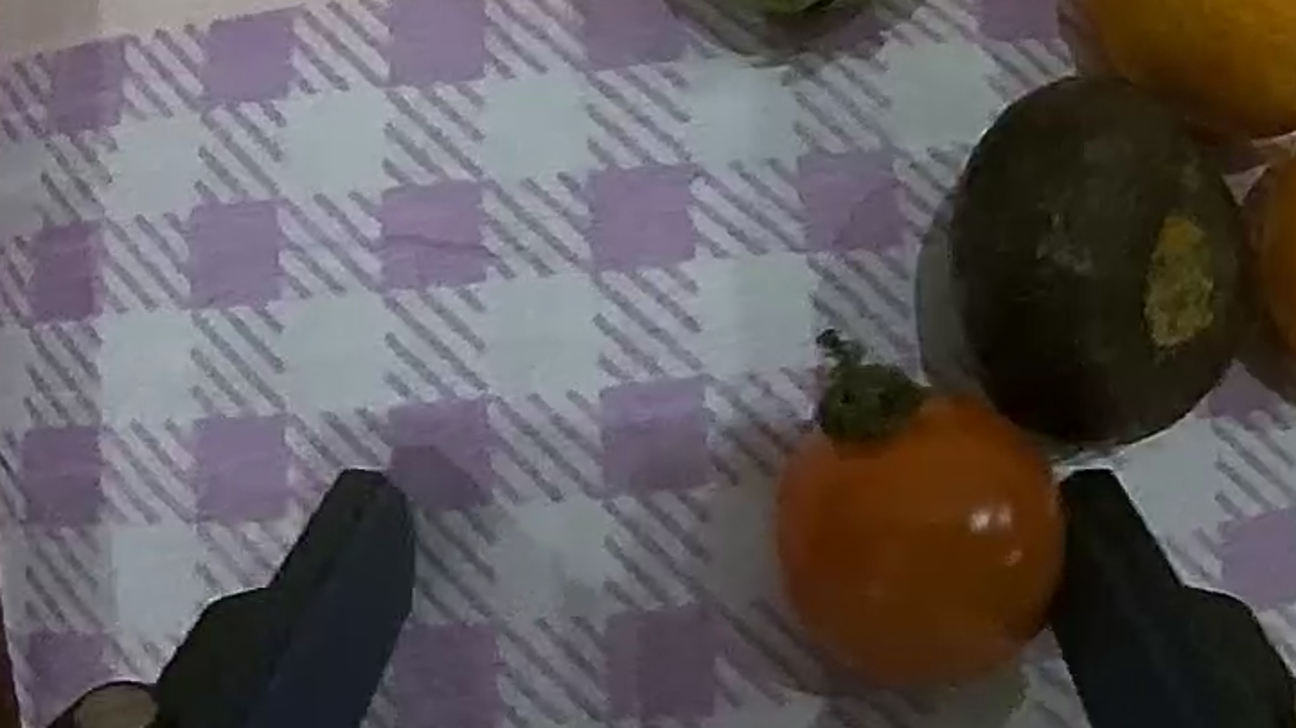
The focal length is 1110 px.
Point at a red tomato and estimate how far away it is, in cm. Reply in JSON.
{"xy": [923, 506], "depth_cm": 9.8}
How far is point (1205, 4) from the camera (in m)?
0.12
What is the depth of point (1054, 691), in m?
0.12
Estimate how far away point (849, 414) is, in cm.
10.5
